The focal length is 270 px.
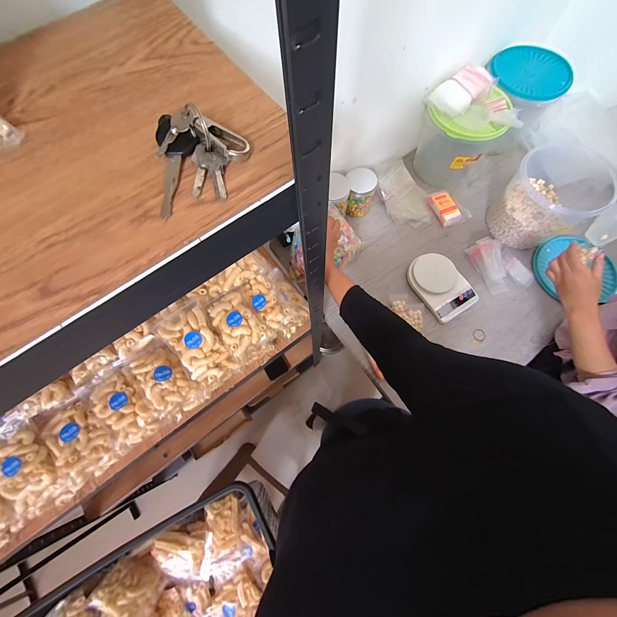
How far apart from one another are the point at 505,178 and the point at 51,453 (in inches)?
49.66

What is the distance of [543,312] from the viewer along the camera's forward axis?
696mm

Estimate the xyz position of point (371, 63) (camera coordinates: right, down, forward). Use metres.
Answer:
(0.127, -0.497, 0.540)

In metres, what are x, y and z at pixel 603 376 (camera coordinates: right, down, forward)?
(0.575, 0.132, 0.520)

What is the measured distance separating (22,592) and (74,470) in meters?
1.470

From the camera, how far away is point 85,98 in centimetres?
22.2

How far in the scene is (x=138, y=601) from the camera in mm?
550

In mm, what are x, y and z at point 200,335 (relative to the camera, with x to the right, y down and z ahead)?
(-199, 50, 488)

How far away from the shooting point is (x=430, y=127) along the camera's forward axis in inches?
29.65

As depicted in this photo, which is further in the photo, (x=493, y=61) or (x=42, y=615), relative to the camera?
(x=493, y=61)

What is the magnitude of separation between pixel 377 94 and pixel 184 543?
3.756 ft

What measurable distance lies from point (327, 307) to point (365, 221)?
31.4 centimetres

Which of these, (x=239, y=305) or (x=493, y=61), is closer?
(x=239, y=305)

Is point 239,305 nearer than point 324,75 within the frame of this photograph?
No

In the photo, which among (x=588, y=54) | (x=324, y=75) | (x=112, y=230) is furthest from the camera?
(x=588, y=54)

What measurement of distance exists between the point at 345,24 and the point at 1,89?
19.06 inches

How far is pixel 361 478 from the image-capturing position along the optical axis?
36.9 centimetres

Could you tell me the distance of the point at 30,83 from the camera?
22.9cm

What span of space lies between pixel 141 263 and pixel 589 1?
1397 millimetres

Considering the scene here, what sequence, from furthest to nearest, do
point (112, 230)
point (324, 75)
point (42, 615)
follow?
point (42, 615), point (112, 230), point (324, 75)

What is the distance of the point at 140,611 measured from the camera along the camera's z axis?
54.5 centimetres

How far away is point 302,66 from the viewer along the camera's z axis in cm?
13.4

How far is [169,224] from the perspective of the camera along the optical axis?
18.3 centimetres
